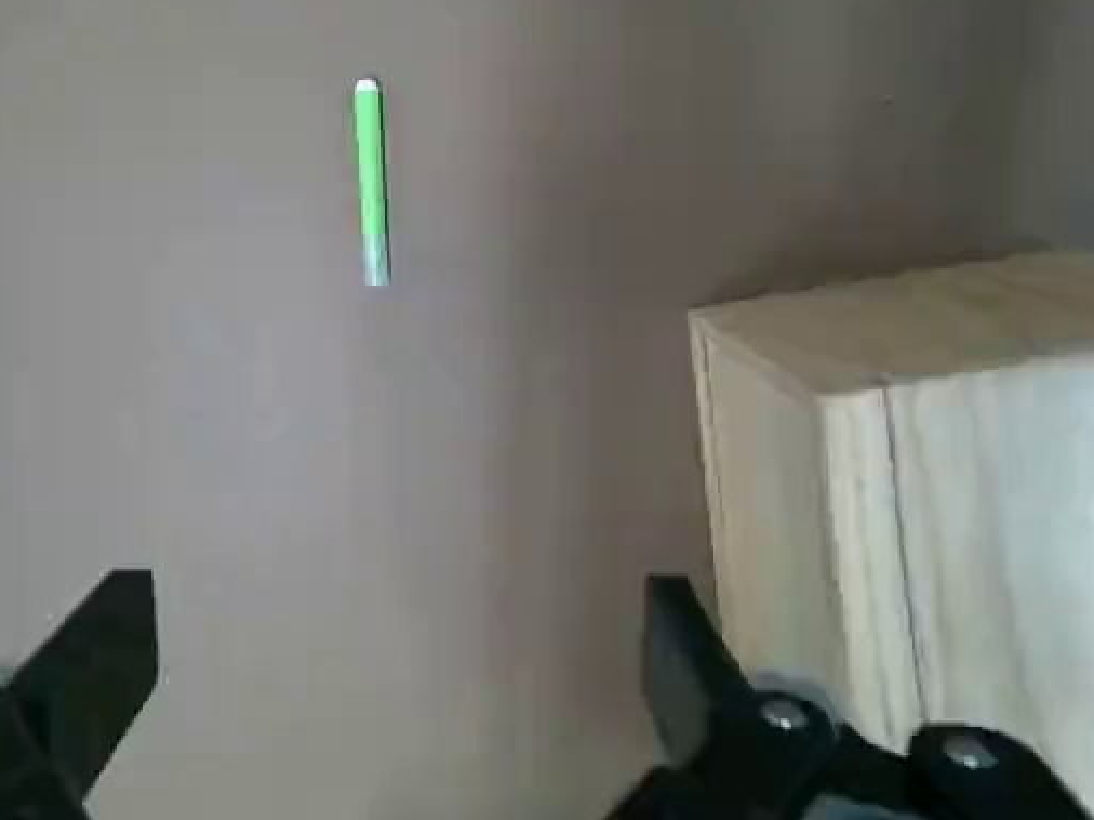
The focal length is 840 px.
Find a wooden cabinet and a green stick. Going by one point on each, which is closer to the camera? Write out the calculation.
Wooden cabinet: at (932, 477), depth ~ 37.2 cm
Green stick: at (370, 182), depth ~ 55.5 cm
Comparison: 37.2 < 55.5
Answer: wooden cabinet
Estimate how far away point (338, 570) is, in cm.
60.6
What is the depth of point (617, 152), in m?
0.554
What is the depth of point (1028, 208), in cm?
56.3
